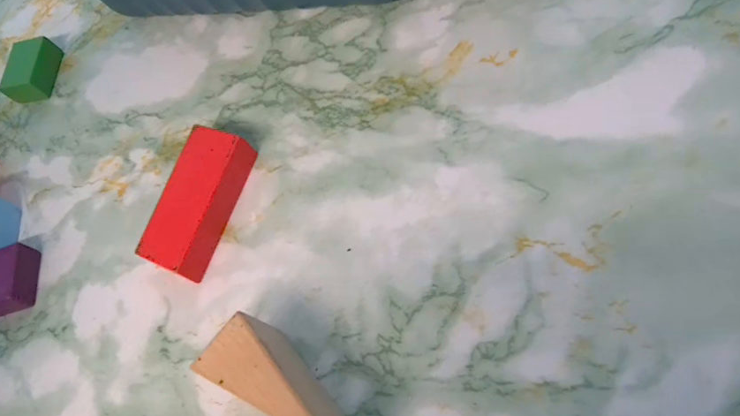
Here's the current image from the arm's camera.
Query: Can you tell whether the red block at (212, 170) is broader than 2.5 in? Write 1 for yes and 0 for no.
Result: 0
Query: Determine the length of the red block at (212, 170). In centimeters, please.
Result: about 5.9 cm
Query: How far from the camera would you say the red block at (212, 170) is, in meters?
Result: about 0.247 m
